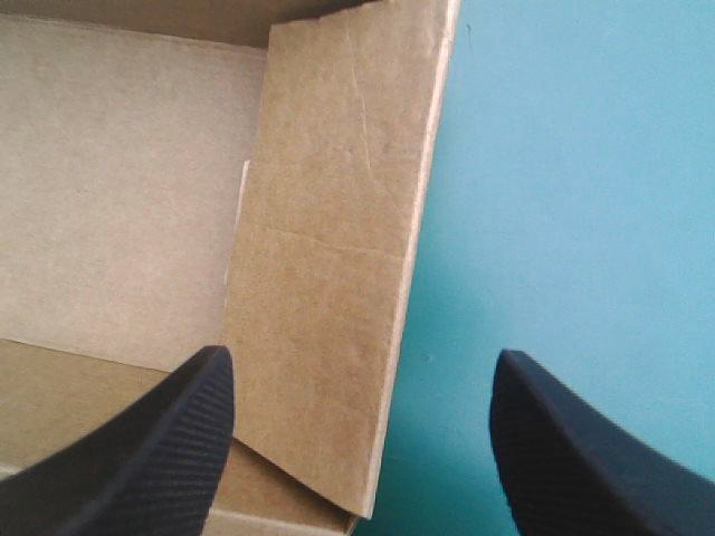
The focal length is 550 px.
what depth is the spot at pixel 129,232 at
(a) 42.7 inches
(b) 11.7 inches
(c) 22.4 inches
b
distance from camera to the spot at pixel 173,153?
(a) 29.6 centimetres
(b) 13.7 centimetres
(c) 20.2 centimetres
a
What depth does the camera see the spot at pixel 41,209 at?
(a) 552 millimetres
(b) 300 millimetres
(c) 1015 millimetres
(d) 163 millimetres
b
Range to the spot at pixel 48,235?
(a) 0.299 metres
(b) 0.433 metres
a
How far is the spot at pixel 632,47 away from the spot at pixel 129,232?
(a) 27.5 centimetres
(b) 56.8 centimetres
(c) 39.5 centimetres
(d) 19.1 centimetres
a
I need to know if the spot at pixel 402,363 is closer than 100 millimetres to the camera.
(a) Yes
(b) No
b
